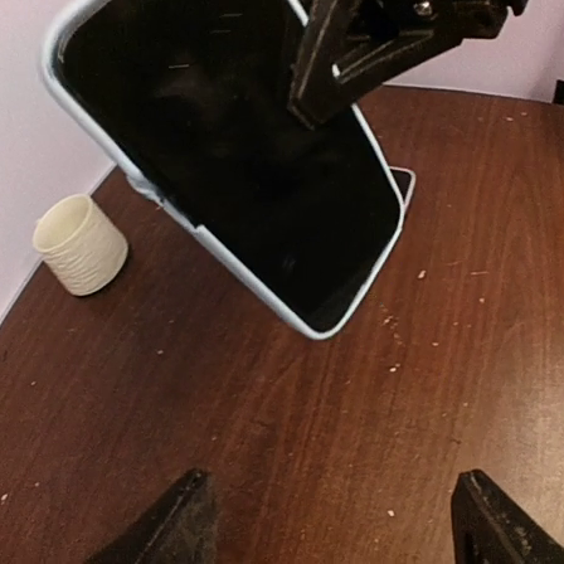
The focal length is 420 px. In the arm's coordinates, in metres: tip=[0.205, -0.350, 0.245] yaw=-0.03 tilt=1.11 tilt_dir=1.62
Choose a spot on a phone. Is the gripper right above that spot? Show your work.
Phone: at (170, 57)
Going straight down, the gripper lands at: (385, 541)
Error right in the picture ≈ -0.032 m
Error up in the picture ≈ 0.085 m
Picture right, in the arm's axes = (cos(yaw), sin(yaw)) = (cos(-0.03), sin(-0.03)) = (1.000, -0.030)
Picture up, in the arm's axes = (-sin(yaw), cos(yaw)) = (0.030, 1.000)
Move = error right · picture right + error up · picture up = -0.032 · (1.000, -0.030) + 0.085 · (0.030, 1.000) = (-0.029, 0.086) m
Target = tip + move = (0.205, -0.350) + (-0.029, 0.086) = (0.176, -0.264) m
Length of the move = √((-0.029)² + 0.086²) = 0.091 m
Lined up (within 0.02 m)? 0.091 ≥ 0.02, so no
